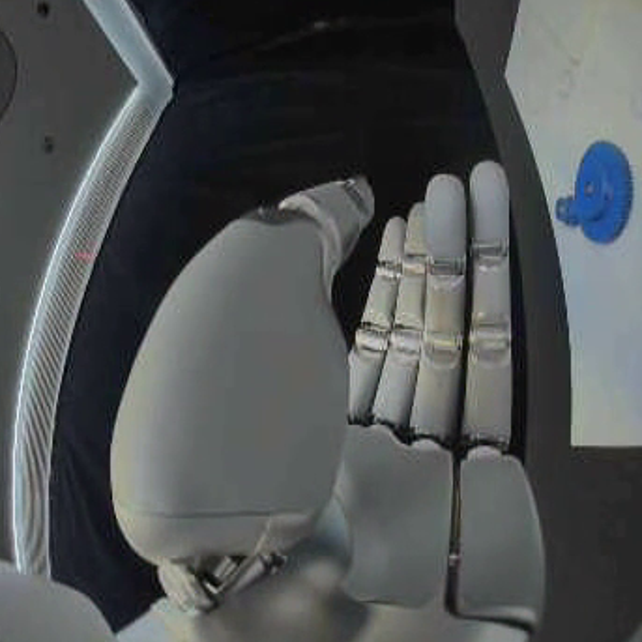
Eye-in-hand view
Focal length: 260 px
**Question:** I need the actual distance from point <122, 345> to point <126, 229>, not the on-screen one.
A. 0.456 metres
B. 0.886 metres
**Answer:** A

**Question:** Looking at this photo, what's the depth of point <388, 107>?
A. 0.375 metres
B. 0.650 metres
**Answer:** B

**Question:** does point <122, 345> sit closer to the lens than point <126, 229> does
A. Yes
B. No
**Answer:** A

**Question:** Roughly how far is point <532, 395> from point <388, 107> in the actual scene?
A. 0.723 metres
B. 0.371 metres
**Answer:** A

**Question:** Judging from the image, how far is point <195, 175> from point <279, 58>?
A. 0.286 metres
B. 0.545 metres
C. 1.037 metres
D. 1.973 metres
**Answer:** B

